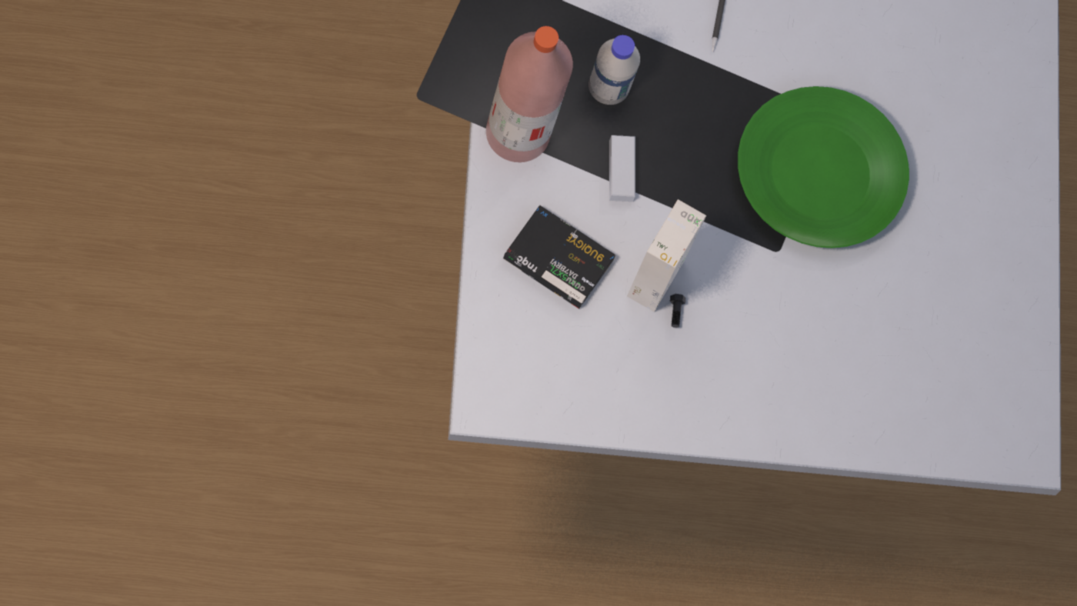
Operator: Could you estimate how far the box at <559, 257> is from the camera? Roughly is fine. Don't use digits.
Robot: Three hundred ninety-seven centimetres
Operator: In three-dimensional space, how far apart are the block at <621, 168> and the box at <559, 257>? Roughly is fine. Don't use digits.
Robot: Sixteen centimetres
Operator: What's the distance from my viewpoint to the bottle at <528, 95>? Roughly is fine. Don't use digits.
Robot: Three hundred eighty-three centimetres
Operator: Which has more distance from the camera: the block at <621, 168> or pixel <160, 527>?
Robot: Pixel <160, 527>
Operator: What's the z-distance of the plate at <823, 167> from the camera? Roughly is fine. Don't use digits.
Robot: Four hundred nine centimetres
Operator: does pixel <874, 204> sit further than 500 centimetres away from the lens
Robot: No
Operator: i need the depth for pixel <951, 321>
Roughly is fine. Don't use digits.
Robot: Four hundred four centimetres
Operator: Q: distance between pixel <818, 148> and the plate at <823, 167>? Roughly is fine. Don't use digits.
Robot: Three centimetres
